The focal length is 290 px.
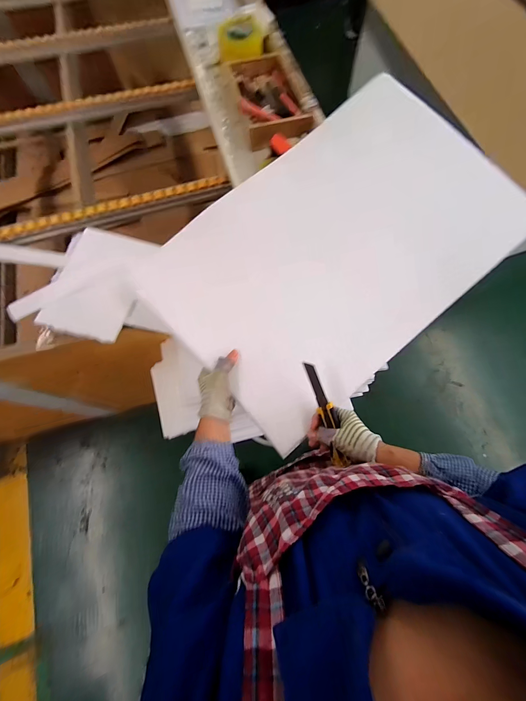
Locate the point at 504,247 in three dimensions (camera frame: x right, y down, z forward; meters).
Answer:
(0.477, -0.204, 0.567)

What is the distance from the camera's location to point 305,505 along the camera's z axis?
291 millimetres

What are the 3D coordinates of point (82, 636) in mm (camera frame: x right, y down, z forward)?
(-725, 1145, 1150)

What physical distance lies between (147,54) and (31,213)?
3.489ft

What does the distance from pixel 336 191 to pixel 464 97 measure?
131.7cm

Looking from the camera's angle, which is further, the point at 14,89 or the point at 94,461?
the point at 14,89

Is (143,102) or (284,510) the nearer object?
(284,510)

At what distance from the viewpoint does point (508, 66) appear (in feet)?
3.852

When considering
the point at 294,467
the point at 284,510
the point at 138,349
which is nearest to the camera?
the point at 284,510

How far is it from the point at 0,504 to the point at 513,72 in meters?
2.840

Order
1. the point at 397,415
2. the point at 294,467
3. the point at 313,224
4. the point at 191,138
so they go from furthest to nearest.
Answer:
the point at 397,415
the point at 191,138
the point at 313,224
the point at 294,467

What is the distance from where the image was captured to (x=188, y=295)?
718mm

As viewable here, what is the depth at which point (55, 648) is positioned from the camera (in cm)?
113.9

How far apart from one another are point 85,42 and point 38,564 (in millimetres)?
2038

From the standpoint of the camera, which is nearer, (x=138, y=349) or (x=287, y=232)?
(x=287, y=232)

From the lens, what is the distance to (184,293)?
0.713m

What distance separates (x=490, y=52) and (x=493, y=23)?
0.292 ft

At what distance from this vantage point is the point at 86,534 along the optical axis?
1.264 meters

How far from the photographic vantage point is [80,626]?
3.817ft

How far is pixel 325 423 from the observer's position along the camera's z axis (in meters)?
0.483

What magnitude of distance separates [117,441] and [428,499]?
1442 mm

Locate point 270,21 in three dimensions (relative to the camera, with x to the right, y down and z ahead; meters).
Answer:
(0.023, -0.952, 0.829)

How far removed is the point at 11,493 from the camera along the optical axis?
4.279 ft
